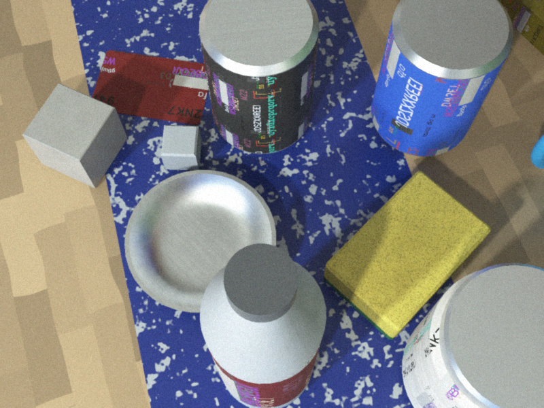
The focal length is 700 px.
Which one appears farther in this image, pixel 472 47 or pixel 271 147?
pixel 271 147

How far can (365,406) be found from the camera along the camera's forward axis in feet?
1.451

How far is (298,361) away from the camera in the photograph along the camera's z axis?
12.60 inches

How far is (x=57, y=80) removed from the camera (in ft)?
1.766

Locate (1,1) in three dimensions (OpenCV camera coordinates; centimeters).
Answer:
(-22.1, -16.6, 56.8)

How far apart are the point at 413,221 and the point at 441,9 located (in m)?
0.135

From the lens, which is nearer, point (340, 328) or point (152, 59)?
point (340, 328)

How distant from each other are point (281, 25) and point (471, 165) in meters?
0.183

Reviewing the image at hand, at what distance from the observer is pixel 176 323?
46.4 centimetres

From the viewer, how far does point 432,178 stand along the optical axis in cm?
50.5

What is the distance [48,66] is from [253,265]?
33.7cm

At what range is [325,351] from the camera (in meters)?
0.456

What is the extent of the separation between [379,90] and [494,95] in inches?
4.25

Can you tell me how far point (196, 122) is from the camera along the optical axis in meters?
0.522

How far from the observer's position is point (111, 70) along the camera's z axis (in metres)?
0.540

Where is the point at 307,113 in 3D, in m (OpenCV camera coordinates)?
(0.025, -0.064, 0.495)

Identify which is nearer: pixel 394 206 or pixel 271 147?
pixel 394 206
